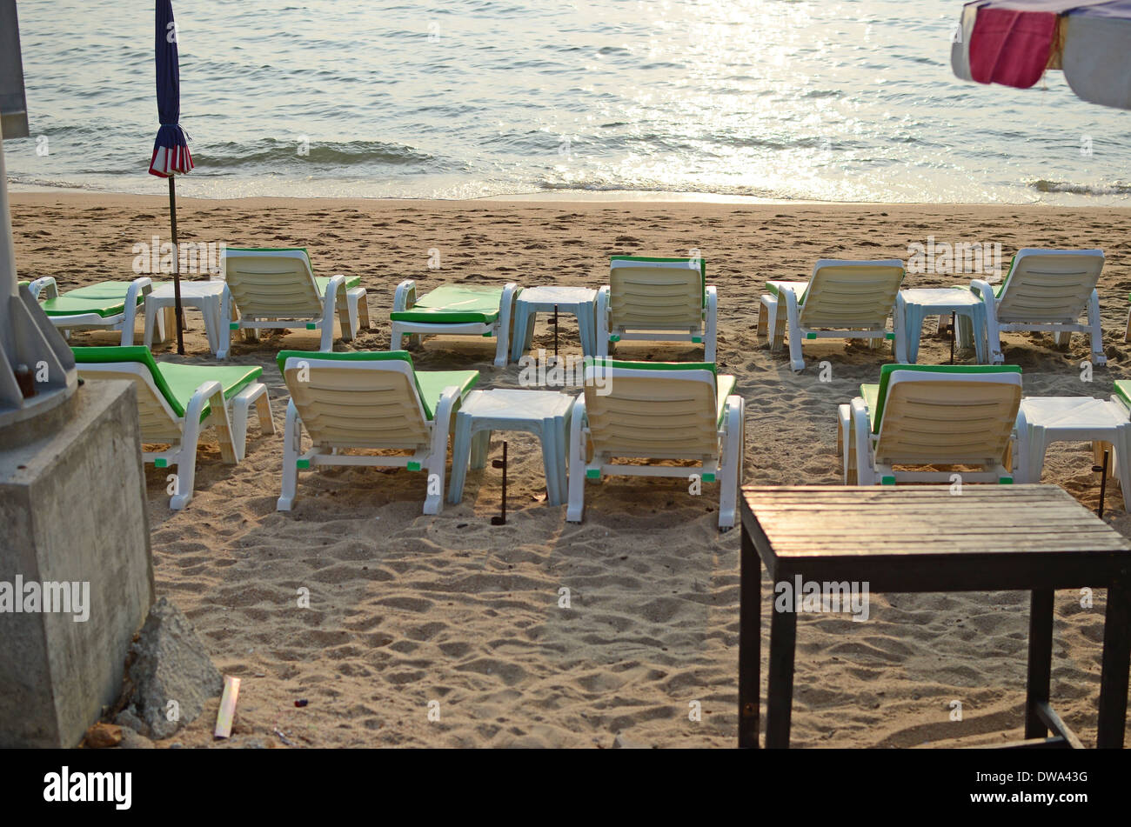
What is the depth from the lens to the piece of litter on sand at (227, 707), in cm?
328.5
